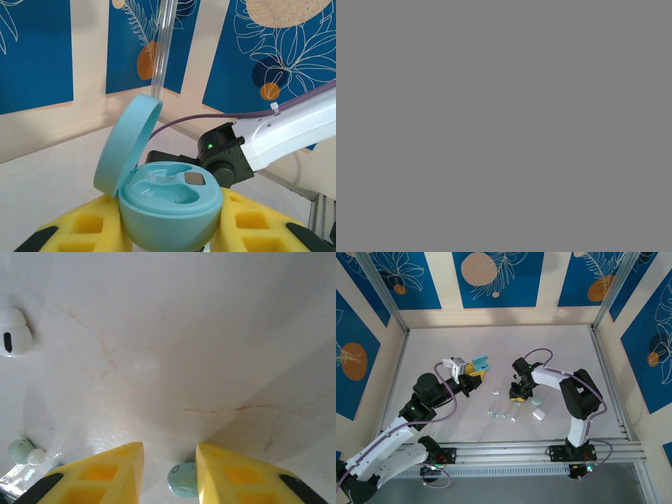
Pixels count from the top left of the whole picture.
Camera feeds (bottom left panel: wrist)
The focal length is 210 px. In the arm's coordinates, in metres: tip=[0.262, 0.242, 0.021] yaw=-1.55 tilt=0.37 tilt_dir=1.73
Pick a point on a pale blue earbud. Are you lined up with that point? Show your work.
Pale blue earbud: at (183, 481)
Where the gripper would land: (175, 440)
Gap right in the picture ≈ 0.009 m
Gap up in the picture ≈ -0.006 m
Picture right, in the arm's axes = (cos(yaw), sin(yaw)) = (cos(-1.55), sin(-1.55)) = (0.021, -1.000)
Picture up, in the arm's axes = (-sin(yaw), cos(yaw)) = (1.000, 0.021)
Move = gap right * picture right + gap up * picture up = 0.009 * (0.021, -1.000) + (-0.006) * (1.000, 0.021) = (-0.006, -0.009) m
Target = tip + move = (0.262, 0.242) + (-0.006, -0.009) = (0.256, 0.233) m
Length of the move = sqrt((-0.006)^2 + (-0.009)^2) = 0.011 m
Lined up (within 0.02 m)? 0.011 < 0.02, so yes
